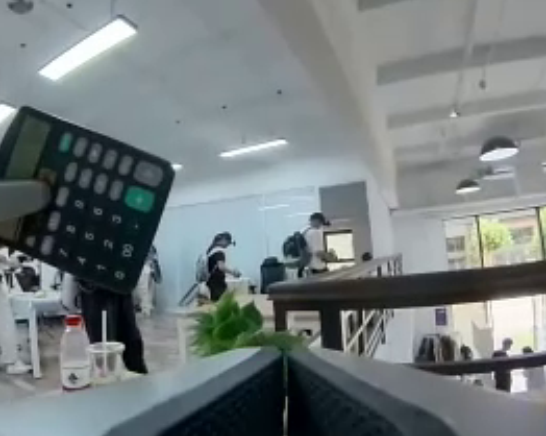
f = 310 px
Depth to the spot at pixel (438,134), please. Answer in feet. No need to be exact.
approx. 19ft
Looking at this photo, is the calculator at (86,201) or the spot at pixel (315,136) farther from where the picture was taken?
the spot at pixel (315,136)
